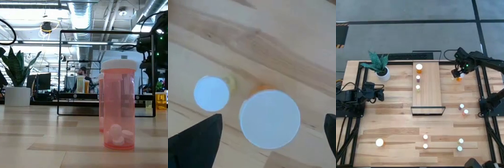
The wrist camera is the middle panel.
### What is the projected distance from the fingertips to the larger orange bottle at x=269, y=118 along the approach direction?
About 8 mm.

